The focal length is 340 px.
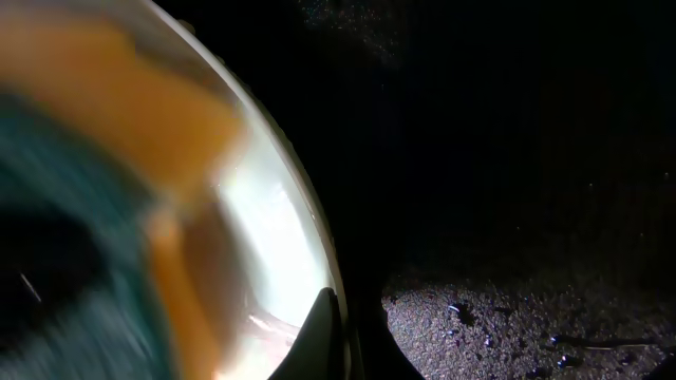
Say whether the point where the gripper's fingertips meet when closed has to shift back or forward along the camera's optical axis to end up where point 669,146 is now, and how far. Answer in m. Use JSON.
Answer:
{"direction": "back", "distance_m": 0.023}

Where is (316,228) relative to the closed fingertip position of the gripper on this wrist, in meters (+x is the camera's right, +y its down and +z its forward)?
(-0.005, -0.023, 0.010)

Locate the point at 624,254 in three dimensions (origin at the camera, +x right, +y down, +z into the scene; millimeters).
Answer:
(69, 16, 81)

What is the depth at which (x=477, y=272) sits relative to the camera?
0.302 feet

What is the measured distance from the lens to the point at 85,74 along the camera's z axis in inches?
4.55

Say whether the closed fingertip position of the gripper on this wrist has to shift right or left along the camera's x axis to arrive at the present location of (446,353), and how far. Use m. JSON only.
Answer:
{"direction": "right", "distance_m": 0.034}

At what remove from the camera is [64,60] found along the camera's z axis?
0.375 ft

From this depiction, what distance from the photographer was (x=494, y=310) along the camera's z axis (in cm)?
9.4

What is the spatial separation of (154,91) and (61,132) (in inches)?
1.82

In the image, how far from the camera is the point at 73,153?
129mm

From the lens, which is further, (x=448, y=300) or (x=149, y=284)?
(x=149, y=284)

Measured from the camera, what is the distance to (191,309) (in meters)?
0.135

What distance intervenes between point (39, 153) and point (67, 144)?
0.039ft

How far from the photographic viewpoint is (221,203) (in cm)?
11.8

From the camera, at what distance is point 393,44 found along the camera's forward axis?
0.079m

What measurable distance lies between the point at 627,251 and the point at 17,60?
188mm

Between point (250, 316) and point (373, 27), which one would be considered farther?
point (250, 316)

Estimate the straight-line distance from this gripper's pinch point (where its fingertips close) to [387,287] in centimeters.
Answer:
1.8

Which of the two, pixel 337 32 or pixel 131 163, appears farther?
pixel 131 163

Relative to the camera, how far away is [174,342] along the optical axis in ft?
0.463

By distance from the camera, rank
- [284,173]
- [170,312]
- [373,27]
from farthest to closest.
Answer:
[170,312]
[284,173]
[373,27]

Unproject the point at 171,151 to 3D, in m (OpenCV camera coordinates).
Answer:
(-0.057, -0.013, 0.120)

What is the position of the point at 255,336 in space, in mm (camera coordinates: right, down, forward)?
(-29, 54, 125)

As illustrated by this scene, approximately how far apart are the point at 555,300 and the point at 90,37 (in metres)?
0.159

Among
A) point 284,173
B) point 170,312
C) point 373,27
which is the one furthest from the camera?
point 170,312

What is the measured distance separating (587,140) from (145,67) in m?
0.126

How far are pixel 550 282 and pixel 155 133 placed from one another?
13.0 cm
